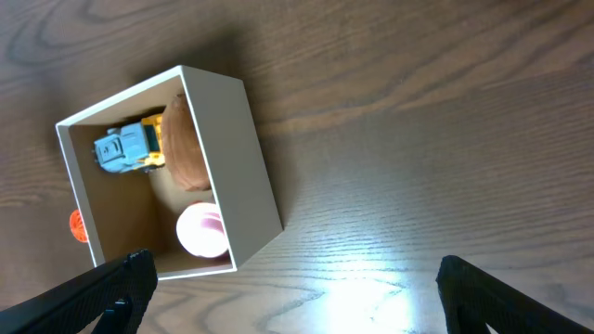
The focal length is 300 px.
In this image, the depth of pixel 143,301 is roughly 91 mm.
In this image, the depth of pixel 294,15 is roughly 323 mm.
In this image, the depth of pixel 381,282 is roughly 323 mm.
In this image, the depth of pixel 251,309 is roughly 391 mm.
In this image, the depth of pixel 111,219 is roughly 374 mm.
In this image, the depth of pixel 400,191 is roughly 305 mm.
